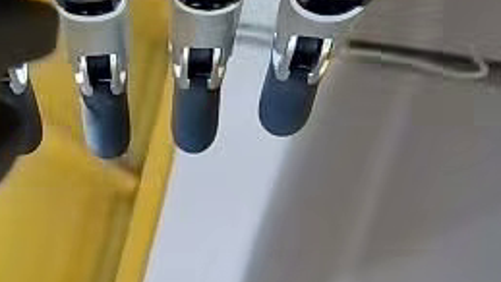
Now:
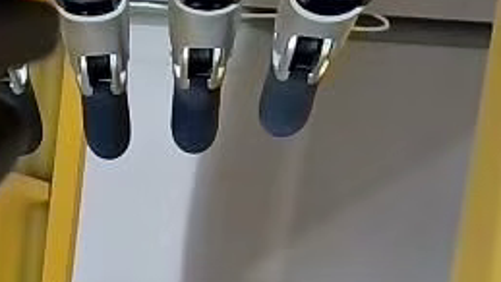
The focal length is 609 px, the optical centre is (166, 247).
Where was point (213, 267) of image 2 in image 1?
out of view
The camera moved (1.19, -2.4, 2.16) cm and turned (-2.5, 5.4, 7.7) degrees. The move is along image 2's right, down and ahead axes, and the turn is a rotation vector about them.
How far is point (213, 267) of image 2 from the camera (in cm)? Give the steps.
Same point in image 1: out of view, so can't triangulate
Depth ≈ 72.5 cm
